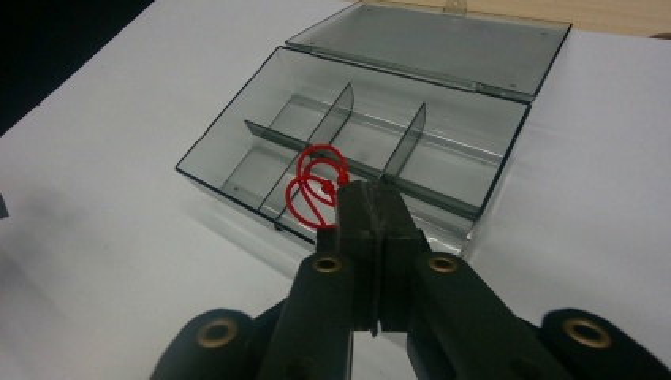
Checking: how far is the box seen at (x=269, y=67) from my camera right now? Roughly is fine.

26 centimeters

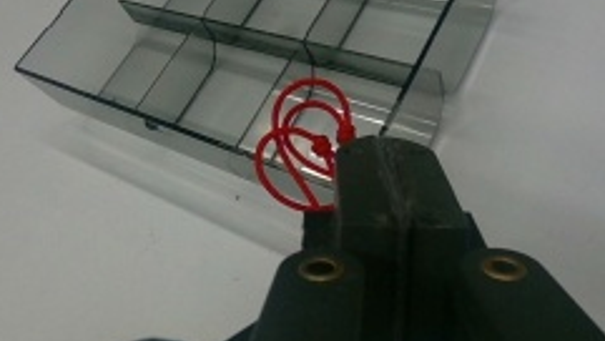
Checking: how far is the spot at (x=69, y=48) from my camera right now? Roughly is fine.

27 centimeters

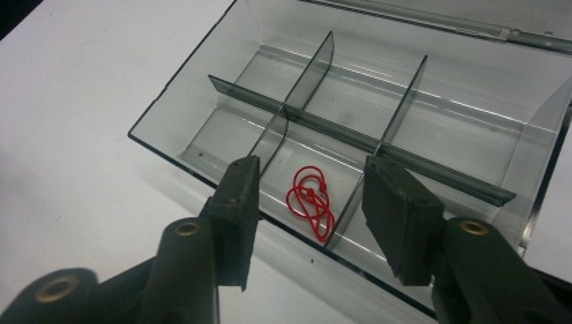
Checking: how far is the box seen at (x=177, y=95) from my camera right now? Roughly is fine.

18 centimeters

